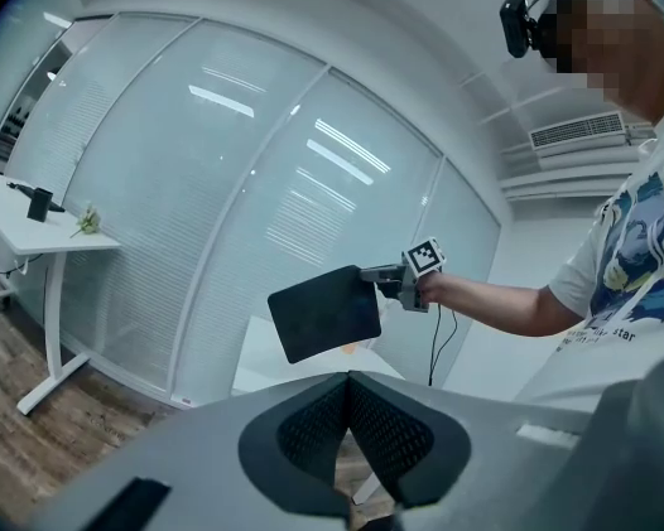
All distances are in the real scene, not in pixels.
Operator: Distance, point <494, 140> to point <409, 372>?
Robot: 9.4 feet
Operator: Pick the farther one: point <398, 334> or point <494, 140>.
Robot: Point <494, 140>
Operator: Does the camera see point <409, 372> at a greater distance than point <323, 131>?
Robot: Yes
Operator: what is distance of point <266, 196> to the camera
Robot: 3.3 feet
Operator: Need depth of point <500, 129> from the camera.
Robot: 5.3 feet
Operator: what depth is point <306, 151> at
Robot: 3.5 feet
